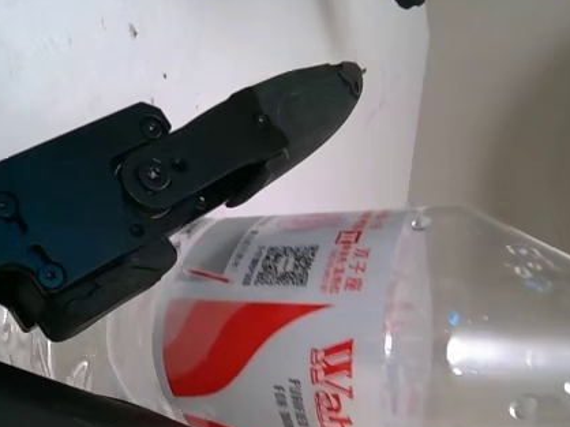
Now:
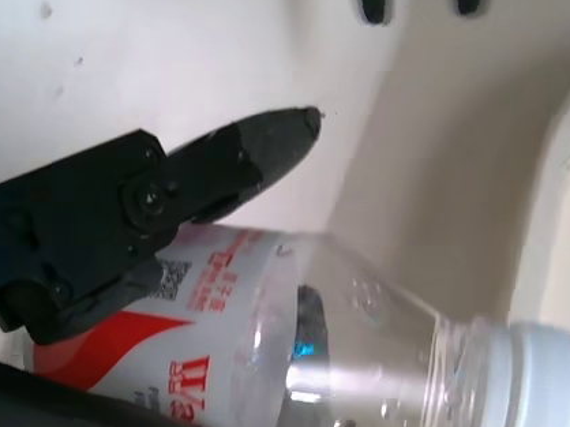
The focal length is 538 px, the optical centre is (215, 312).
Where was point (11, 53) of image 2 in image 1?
[110, 74]
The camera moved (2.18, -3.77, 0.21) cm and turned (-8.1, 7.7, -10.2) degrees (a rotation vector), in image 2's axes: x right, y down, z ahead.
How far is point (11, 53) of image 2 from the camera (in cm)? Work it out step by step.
In image 1: (110, 74)
Lens distortion: small
Corrected for the turn = (110, 74) rotated by (8.1, -7.7, 10.2) degrees = (78, -57)
Disparity in y = -57 - 53 = -110 px
Pixels from centre = -57 - 312 = -369 px
Depth = (focal length * move down - pixels from centre * move ahead) / disparity = (538 * (-3.77) - (-369) * 0.21) / (-110) = (-2028.26 - (-77.49)) / (-110) = -1950.77 / (-110) = 17.7 cm
